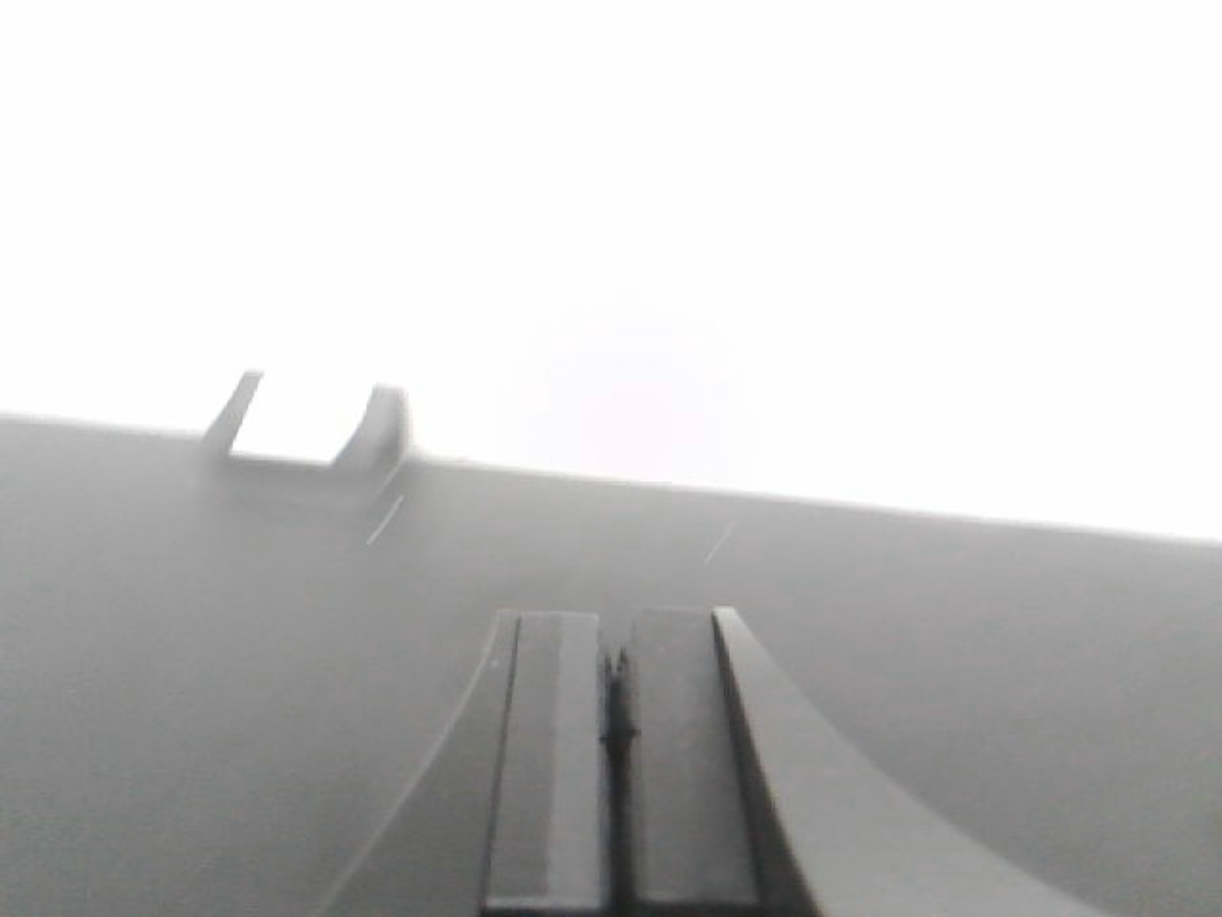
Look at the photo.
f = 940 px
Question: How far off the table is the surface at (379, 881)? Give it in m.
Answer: 0.290

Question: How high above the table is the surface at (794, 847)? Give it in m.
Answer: 0.294

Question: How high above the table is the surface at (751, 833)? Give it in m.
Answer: 0.287

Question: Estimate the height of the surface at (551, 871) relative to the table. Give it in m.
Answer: 0.289

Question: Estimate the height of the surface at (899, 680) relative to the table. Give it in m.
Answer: 0.000

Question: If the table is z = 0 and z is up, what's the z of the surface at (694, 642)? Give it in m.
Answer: 0.286

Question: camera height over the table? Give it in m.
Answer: 0.348

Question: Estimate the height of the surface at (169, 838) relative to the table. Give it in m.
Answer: 0.000

